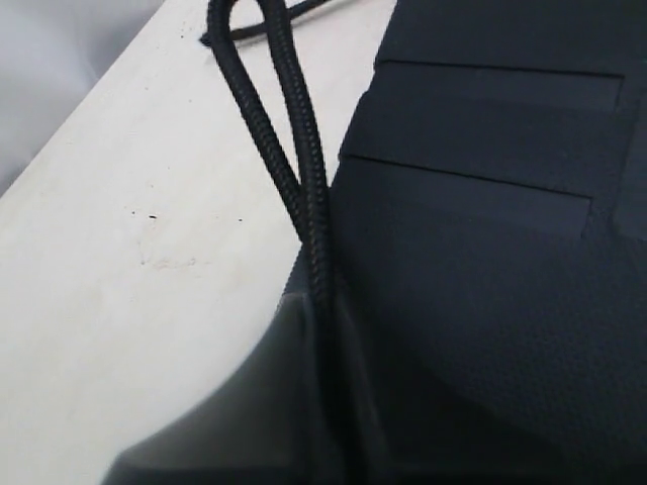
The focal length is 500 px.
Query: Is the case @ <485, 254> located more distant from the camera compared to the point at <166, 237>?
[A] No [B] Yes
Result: [A]
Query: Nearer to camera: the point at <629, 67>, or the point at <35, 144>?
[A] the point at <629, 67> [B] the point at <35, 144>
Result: [A]
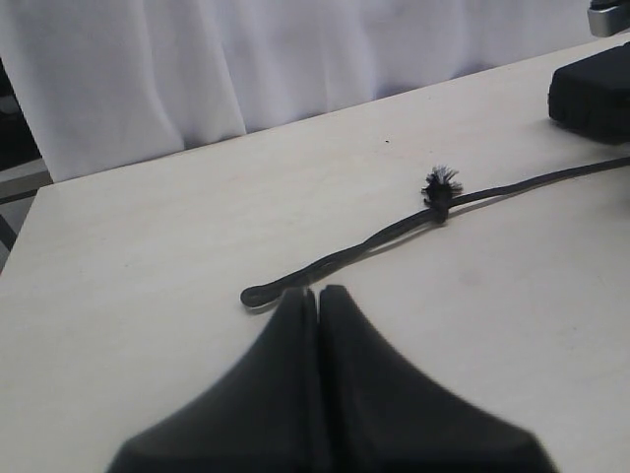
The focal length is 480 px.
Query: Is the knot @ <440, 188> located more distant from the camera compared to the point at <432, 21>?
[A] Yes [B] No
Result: [B]
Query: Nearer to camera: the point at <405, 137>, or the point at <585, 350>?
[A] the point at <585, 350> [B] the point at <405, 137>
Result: [A]
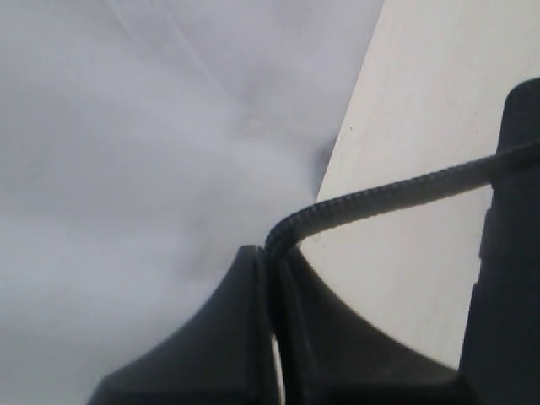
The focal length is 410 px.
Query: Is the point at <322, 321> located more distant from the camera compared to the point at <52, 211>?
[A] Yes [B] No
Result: [B]
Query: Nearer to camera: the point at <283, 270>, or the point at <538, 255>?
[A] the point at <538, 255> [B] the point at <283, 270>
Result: [B]
